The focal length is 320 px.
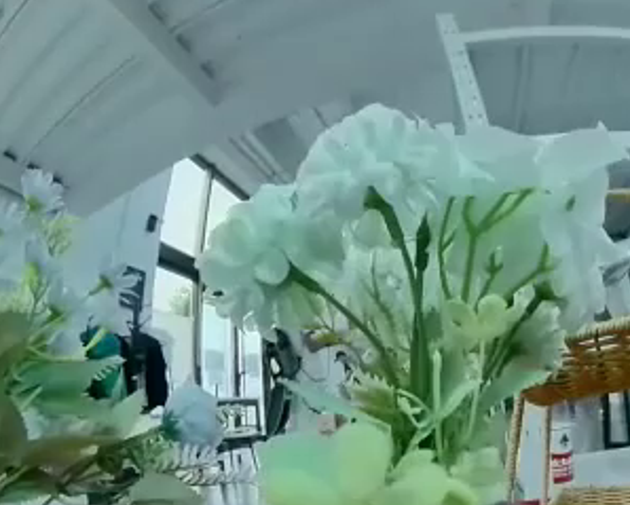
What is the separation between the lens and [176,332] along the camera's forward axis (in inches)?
166.79

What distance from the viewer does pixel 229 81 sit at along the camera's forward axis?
2082 millimetres

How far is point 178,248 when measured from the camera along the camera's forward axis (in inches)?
182.63

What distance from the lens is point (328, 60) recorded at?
184.9 cm

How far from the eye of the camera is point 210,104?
208.4 centimetres

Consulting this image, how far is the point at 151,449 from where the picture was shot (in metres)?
0.143

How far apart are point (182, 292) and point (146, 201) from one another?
54.39 inches

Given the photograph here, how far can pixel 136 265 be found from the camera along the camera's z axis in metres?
3.509

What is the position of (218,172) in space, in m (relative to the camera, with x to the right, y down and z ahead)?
(-1.668, -1.395, 5.870)

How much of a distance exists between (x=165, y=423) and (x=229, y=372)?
529.7 cm

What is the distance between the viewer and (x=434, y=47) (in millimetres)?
1636

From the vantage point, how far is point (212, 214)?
5506 millimetres

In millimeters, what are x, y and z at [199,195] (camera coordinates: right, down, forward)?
(-1792, -909, 5278)

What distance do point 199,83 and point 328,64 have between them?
76.6cm

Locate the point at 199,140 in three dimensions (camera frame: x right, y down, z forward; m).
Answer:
(-0.782, -0.757, 2.262)

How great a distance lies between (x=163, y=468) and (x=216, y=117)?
7.562 ft
